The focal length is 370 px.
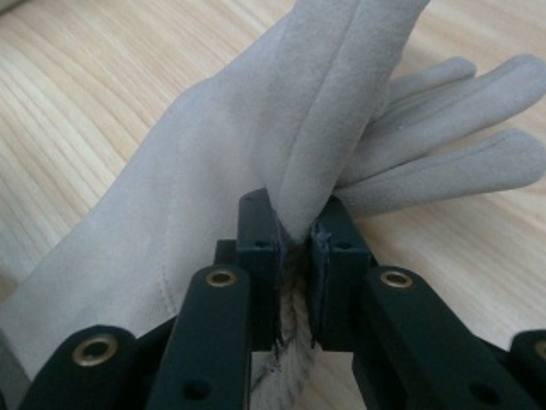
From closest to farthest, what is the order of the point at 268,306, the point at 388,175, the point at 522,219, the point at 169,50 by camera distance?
the point at 268,306, the point at 388,175, the point at 522,219, the point at 169,50

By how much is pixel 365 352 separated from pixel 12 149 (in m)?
0.177

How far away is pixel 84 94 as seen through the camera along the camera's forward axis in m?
0.179

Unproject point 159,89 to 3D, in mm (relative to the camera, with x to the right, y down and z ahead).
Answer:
(-56, -57, 179)

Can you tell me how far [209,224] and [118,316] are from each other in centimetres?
3.5

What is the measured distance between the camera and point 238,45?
7.53 inches

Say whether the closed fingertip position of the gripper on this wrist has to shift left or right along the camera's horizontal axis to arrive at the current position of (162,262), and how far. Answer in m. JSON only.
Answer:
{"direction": "left", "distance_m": 0.033}

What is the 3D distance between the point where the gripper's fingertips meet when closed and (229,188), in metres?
0.019

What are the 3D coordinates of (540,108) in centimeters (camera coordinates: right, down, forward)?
(11.6, -4.2, 16.9)

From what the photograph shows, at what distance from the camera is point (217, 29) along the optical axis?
197 millimetres

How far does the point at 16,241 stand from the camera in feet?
0.475

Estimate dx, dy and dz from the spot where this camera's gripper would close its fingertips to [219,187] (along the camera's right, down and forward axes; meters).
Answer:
(-0.018, -0.012, 0.001)

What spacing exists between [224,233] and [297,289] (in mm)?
27

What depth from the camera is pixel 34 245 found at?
144mm

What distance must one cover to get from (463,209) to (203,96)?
112 millimetres

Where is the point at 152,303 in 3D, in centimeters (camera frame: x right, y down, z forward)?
(-3.3, 2.7, 9.8)

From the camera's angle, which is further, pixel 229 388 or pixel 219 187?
pixel 219 187

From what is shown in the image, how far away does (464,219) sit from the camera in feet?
0.478

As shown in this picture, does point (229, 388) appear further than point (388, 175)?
No

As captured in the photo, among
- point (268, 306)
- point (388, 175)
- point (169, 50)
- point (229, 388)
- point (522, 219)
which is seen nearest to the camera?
point (229, 388)

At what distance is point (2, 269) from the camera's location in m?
0.139

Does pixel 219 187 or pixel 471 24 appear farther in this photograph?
pixel 471 24

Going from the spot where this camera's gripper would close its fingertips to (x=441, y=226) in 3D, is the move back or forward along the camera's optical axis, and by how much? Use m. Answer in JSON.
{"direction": "forward", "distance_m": 0.032}

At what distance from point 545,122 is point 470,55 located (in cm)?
4.7

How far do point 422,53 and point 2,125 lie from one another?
208 mm

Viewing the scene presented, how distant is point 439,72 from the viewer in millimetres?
144

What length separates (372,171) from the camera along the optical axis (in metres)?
0.105
